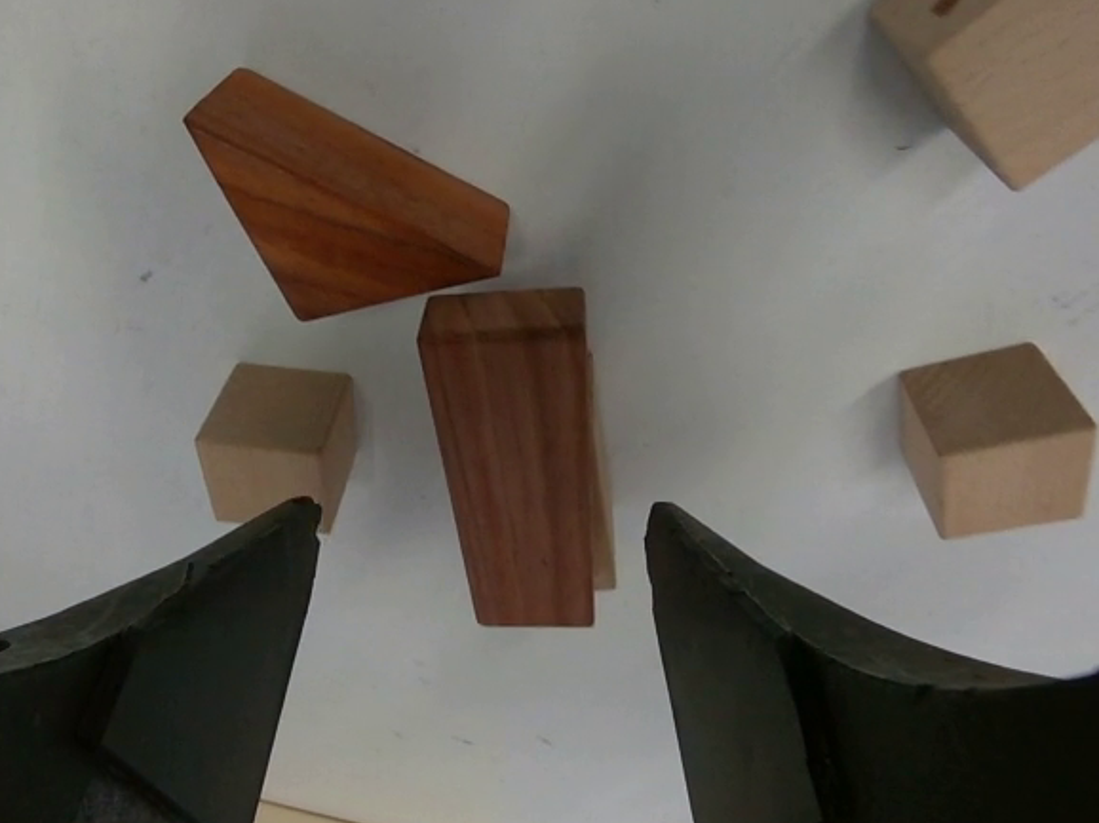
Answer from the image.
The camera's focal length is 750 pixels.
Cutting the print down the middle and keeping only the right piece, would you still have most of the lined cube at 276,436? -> No.
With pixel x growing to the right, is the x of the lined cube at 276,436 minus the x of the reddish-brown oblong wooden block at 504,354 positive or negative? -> Negative.
